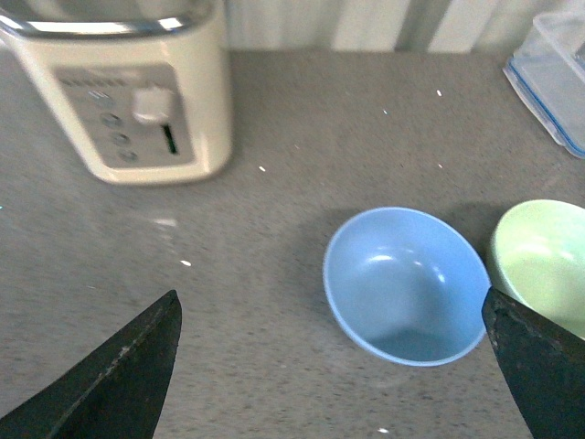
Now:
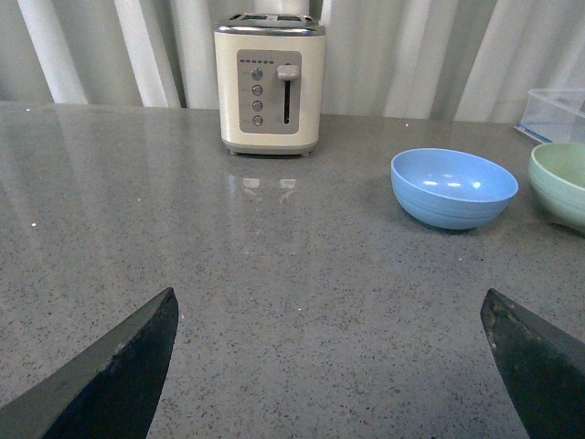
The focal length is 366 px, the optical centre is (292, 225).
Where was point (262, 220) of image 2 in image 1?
hidden
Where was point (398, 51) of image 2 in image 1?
out of view
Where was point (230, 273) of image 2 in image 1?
out of view
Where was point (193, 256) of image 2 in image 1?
out of view
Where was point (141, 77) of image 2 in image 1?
out of view
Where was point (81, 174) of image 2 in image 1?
out of view
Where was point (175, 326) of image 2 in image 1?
on the gripper
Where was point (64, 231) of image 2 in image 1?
out of view
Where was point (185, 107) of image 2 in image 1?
hidden
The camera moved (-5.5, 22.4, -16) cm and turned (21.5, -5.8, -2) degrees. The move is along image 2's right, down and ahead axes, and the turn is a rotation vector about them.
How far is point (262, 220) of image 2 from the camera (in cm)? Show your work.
In image 1: hidden, so can't triangulate
Depth by eye: about 42.5 cm
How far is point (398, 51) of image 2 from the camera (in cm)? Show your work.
In image 1: out of view, so can't triangulate
Depth by eye: about 72.5 cm
